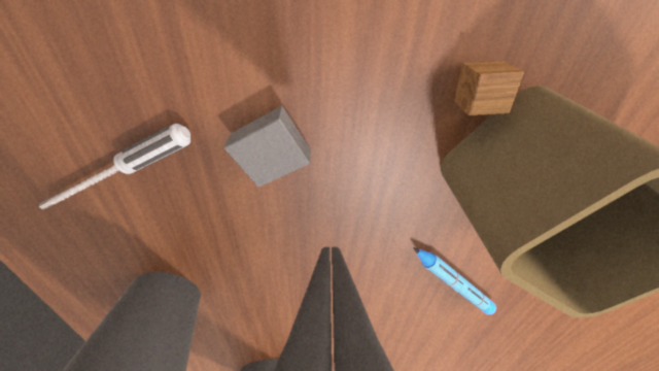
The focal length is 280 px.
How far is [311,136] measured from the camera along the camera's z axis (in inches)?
6.72

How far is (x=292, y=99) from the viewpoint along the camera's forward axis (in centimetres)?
15.6

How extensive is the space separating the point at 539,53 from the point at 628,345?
1.543 feet

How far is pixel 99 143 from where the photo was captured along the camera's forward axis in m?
0.168

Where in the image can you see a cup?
[144,328]

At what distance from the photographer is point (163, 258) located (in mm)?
234

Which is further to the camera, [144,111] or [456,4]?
[144,111]

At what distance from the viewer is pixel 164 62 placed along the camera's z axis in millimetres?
142

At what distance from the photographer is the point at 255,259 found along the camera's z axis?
0.240 m

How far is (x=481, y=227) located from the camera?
141mm

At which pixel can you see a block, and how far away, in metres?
(269, 147), 0.154 metres

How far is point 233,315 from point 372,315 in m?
0.147

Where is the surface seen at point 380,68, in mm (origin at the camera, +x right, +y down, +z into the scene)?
(27, -61, 148)

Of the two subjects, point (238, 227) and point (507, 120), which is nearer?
point (507, 120)

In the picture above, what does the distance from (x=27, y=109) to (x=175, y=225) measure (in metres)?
0.104

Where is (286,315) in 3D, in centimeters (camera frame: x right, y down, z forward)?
(-4.5, 13.8, 29.9)

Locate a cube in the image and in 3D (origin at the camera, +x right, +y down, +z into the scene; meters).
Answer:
(487,88), at (0.076, -0.047, 0.135)

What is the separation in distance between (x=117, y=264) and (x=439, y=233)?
267 millimetres

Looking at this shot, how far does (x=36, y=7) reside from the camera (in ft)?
0.415

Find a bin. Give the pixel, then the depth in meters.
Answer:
(553,189), 0.119 meters

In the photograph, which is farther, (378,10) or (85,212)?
(85,212)

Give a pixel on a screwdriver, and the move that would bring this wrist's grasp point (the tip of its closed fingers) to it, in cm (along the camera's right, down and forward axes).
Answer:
[134, 158], offset (-11.0, -4.4, 3.5)

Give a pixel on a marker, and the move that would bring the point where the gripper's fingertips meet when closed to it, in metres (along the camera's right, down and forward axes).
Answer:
[455,280], offset (0.110, 0.055, 0.123)
